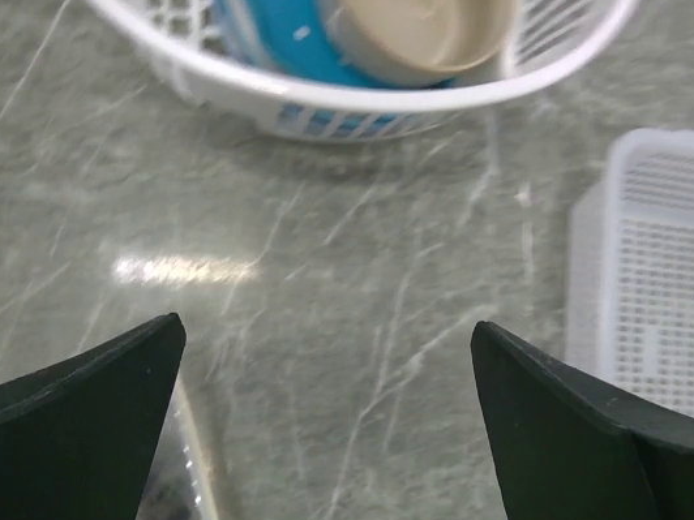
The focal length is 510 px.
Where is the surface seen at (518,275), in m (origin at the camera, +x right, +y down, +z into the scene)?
(0.160, 0.015, 0.476)

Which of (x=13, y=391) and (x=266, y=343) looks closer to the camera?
(x=13, y=391)

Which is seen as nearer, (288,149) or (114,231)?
(114,231)

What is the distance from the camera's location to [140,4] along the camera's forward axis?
0.42 m

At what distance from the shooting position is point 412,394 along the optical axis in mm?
444

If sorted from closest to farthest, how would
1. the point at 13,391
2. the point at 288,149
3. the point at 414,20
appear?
the point at 13,391, the point at 414,20, the point at 288,149

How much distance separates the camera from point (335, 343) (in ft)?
1.43

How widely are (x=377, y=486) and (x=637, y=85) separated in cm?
47.1

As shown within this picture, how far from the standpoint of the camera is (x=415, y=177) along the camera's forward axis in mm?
464

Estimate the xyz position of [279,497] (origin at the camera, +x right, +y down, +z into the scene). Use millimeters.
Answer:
(-55, 195, 413)

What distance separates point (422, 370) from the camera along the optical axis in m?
0.45

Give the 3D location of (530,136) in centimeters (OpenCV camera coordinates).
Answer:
(17.6, -11.9, 49.2)

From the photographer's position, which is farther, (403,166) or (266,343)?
(403,166)

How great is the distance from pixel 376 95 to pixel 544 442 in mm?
235

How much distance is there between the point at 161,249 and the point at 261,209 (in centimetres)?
8.8

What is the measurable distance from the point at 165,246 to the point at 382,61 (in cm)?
22.2

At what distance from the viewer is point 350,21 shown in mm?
326

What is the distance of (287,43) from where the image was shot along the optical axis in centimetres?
35.8

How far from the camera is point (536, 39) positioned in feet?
1.35

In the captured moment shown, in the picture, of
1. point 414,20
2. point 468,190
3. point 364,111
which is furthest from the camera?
point 468,190

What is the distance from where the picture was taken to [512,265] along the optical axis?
0.47 metres

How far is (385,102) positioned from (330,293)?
0.19 meters

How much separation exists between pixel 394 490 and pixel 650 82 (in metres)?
0.48
